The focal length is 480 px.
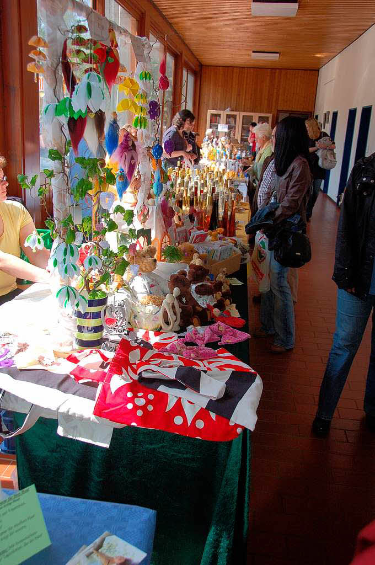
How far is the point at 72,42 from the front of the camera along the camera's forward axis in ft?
4.82

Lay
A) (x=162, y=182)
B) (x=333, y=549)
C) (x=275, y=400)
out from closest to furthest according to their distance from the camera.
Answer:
(x=333, y=549) < (x=162, y=182) < (x=275, y=400)

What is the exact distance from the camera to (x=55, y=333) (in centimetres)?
165

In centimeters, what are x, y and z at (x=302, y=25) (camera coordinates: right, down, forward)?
(193, -431, 805)

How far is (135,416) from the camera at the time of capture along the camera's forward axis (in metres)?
1.32

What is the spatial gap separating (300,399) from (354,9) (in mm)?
6409

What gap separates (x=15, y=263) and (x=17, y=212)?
0.40m

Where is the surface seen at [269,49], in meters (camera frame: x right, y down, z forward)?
(1.88, -5.31, 10.95)

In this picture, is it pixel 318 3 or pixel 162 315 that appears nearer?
pixel 162 315

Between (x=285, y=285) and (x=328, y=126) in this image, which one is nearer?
(x=285, y=285)

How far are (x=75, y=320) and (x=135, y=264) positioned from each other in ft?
1.38

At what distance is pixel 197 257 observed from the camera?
8.09ft

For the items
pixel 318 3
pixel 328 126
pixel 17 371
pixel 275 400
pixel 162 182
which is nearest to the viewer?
pixel 17 371

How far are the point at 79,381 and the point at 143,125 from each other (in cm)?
110

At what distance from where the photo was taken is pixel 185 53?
11.2 meters

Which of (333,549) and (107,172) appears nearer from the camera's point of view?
(107,172)

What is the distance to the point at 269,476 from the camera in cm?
226

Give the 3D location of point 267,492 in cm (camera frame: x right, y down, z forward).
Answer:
(36, 94, 215)

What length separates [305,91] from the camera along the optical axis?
49.8 ft

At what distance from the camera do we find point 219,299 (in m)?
2.18

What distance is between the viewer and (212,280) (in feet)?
8.09

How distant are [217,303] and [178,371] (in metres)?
0.83

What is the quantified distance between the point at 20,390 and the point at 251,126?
1340 cm
